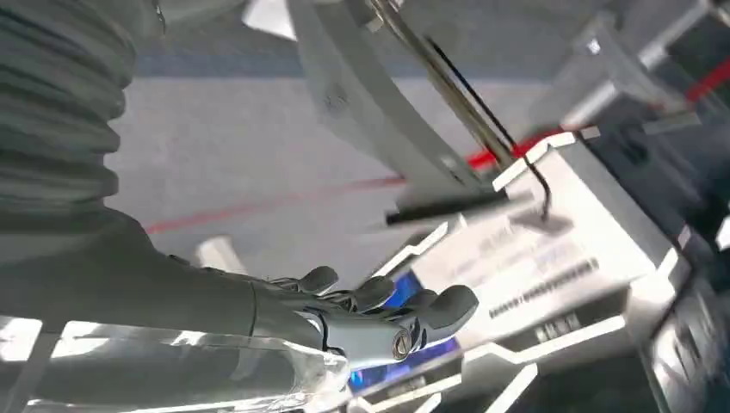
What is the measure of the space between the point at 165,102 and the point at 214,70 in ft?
0.754

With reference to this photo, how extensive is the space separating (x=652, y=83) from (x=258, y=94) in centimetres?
277.4

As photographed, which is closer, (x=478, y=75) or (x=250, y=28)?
(x=250, y=28)

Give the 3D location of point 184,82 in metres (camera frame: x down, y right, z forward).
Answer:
(-0.489, -0.695, 1.419)

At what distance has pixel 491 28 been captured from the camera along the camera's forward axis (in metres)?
2.287

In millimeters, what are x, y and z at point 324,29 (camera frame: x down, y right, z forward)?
(-536, -122, 1105)

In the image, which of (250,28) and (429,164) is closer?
(429,164)

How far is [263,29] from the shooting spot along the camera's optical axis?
4.529 feet

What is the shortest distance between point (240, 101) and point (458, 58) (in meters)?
1.433

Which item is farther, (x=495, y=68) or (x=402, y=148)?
(x=495, y=68)

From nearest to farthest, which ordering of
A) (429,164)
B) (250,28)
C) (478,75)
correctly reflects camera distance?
(429,164), (250,28), (478,75)

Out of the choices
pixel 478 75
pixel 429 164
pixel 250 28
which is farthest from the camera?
pixel 478 75

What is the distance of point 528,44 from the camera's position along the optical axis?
2.713 metres

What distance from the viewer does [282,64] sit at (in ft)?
5.280

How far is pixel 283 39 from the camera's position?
1498 mm

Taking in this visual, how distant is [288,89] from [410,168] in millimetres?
1038

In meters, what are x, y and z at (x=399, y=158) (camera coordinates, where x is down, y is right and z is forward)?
(-0.131, 0.088, 0.968)

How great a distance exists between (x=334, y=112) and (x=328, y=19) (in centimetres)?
30.7

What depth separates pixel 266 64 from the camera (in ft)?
5.113

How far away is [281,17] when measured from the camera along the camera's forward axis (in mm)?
1345

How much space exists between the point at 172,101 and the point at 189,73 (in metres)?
0.147

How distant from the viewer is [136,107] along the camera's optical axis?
140.5cm

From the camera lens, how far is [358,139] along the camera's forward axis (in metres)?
1.054
